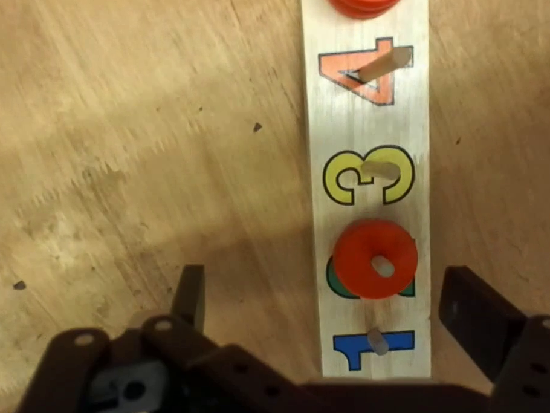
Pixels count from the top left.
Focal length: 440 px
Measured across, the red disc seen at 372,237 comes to 0.036 m.
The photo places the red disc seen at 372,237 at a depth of 0.195 m.
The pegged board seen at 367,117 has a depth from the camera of 0.203 m.
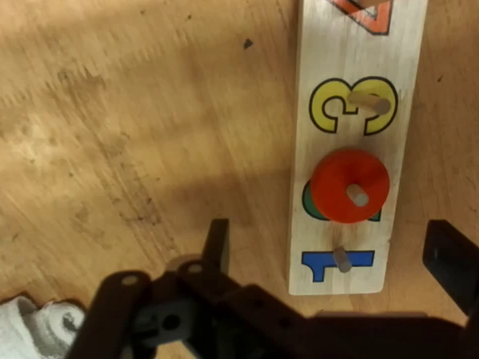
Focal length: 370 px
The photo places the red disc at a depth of 0.167 m.
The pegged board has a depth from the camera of 0.160 m.
